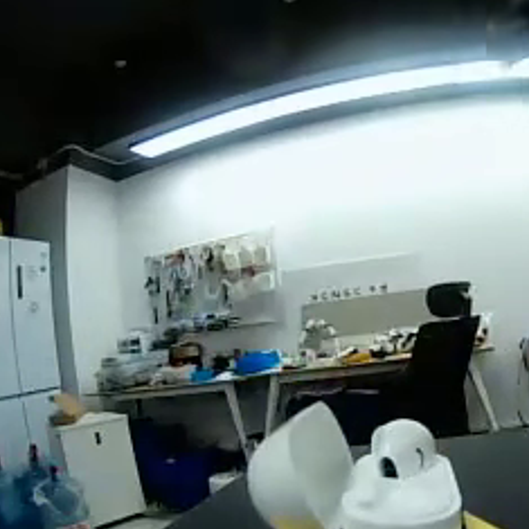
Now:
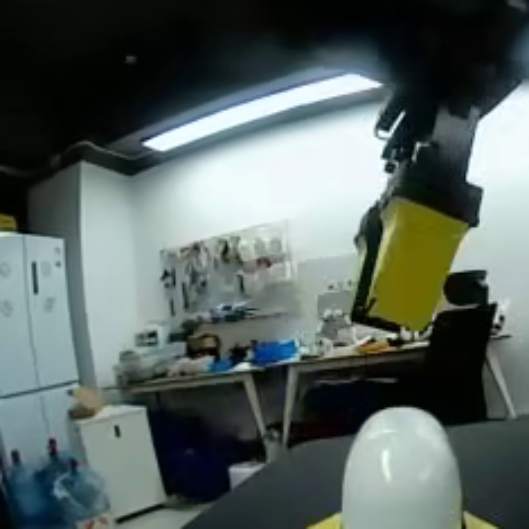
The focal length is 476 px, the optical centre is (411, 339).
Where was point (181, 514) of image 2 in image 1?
[158, 523]
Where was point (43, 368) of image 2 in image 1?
[25, 373]
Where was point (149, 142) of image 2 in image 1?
[137, 148]
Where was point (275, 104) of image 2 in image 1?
[262, 113]
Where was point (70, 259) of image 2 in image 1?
[55, 264]
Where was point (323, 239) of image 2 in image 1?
[307, 249]
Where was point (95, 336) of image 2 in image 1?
[78, 342]
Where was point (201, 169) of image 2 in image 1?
[188, 177]
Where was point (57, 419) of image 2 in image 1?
[38, 425]
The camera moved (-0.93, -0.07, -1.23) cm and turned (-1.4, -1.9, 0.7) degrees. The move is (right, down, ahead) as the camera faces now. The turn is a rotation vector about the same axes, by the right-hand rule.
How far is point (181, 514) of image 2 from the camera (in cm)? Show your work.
Same point in image 1: (158, 523)
Lens distortion: too large to triangulate
Depth by eye ≈ 232.1 cm
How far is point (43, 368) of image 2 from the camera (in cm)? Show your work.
Same point in image 1: (25, 373)
Lens distortion: too large to triangulate
Depth by eye ≈ 252.4 cm
